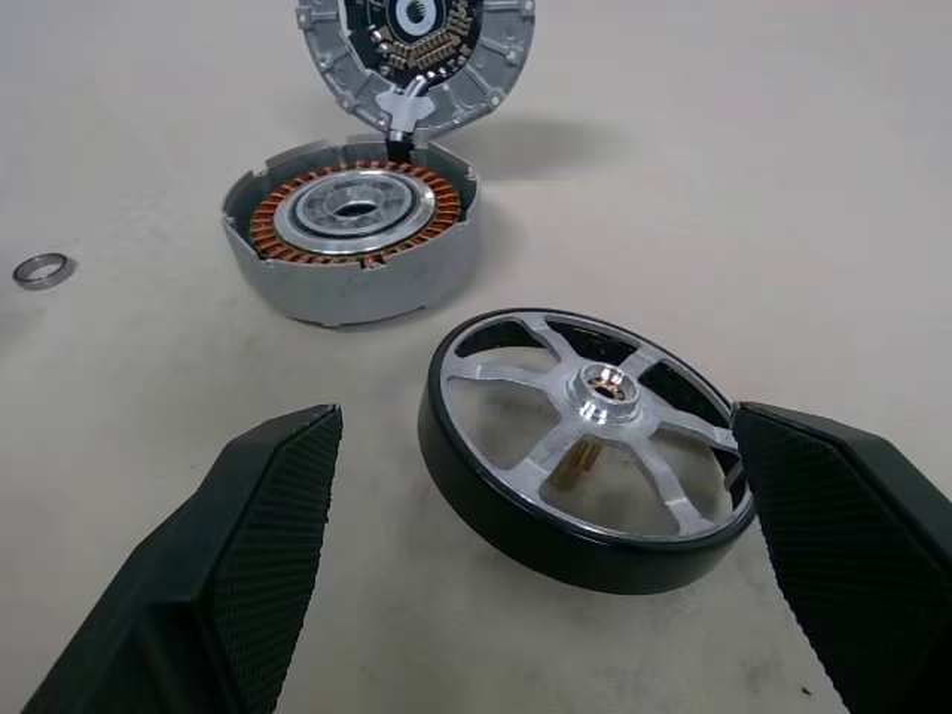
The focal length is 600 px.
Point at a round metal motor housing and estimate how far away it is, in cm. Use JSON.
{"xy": [335, 293], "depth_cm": 19.4}
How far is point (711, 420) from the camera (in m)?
0.16
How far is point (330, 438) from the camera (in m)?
0.10
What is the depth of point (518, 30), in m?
0.22
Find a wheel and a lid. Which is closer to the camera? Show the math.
Wheel: at (622, 397), depth ≈ 14.8 cm
Lid: at (418, 67), depth ≈ 23.9 cm
Comparison: 14.8 < 23.9
Closer: wheel
